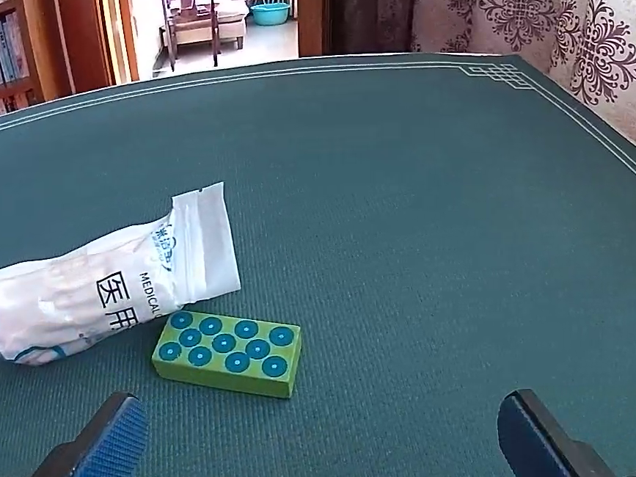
In a swap of the white packet at [38, 312] and the green toy block at [218, 351], is the green toy block at [218, 351]'s trip across the image toward the right or left?
=> left
If the camera pans steadily, which direction, right or left, keeps the white packet at [38, 312] in view the longest?
=> left
